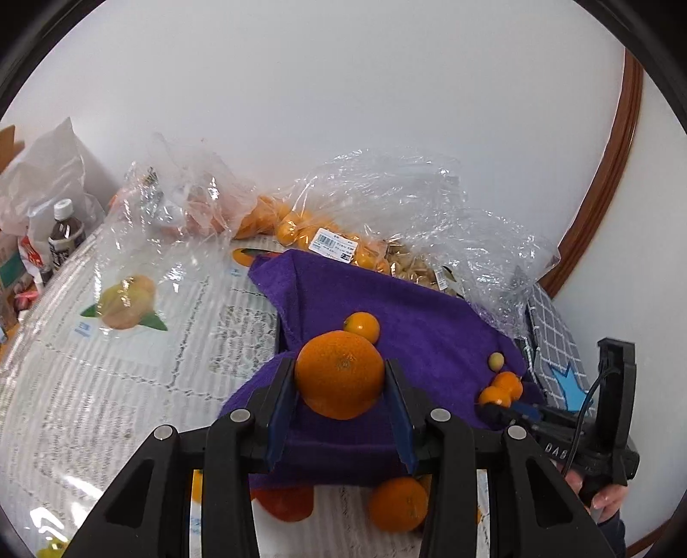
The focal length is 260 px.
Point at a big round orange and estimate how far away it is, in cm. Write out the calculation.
Position in the image: (340, 373)
Edge pixels: (295, 375), (384, 375)
Span in the image = 384 - 295 = 89 px
Real span: about 3.7 cm
Depth = focal length * real span / span in the image = 260 * 3.7 / 89 = 10.8 cm
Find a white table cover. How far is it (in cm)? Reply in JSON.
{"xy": [129, 344], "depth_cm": 15.6}
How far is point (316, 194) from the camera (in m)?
0.35
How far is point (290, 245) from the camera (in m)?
0.35
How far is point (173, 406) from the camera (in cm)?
14.2
